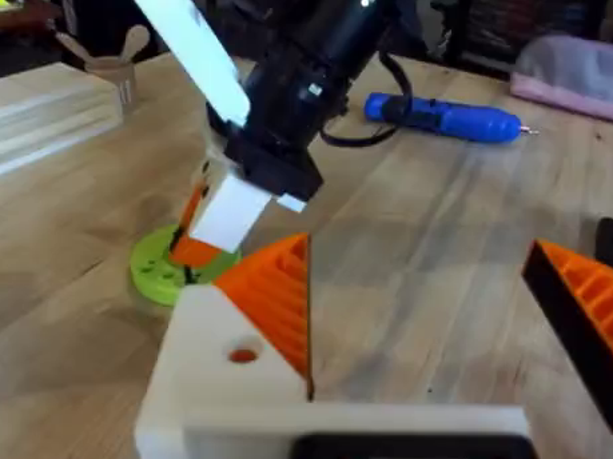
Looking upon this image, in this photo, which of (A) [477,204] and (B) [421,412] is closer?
(B) [421,412]

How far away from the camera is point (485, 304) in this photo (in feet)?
1.360

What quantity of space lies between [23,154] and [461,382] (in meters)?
0.499

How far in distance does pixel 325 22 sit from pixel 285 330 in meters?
0.206

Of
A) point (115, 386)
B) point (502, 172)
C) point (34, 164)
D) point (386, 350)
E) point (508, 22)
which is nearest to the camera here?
point (115, 386)

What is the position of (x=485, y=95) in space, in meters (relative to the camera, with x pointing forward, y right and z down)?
(0.809, 0.296, -0.222)

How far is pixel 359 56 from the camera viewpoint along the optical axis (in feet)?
0.951

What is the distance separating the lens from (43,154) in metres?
0.548

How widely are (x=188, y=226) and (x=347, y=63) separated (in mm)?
150

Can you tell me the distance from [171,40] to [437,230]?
330mm

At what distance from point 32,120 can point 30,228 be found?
164 mm

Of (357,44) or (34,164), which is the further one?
(34,164)

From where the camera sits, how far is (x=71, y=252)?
425mm

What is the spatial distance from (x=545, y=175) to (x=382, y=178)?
210 millimetres

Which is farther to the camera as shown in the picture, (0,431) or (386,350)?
(386,350)

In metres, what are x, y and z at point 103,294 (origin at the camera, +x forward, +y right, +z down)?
(0.389, -0.163, 0.052)

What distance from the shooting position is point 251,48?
840 millimetres

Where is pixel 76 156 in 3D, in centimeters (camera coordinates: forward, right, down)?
(55.2, -26.1, -8.3)

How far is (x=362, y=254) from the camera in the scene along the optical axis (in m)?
0.455

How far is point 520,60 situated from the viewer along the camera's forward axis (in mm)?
814

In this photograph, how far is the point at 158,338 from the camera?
0.358 meters

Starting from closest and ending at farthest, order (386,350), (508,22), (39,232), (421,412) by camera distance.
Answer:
(421,412)
(386,350)
(39,232)
(508,22)

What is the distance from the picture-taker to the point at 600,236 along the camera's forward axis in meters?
0.495
